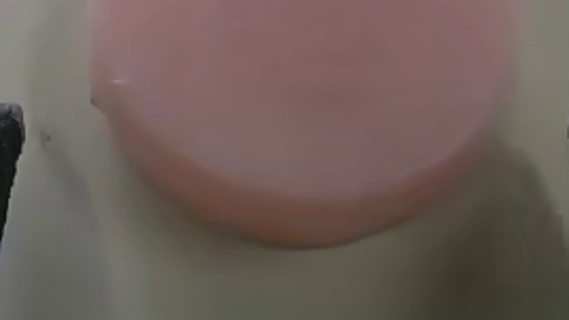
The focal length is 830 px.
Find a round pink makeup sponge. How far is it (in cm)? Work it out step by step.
Position in the image: (302, 5)
Edge pixels: (93, 44), (511, 44)
Size in the image = 511 - 93 = 418 px
True size ≈ 5.1 cm
Distance from the camera = focal length * true size / size in the image = 830 * 5.1 / 418 = 10.1 cm
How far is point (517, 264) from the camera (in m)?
0.103
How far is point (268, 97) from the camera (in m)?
0.098
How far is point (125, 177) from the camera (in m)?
0.108
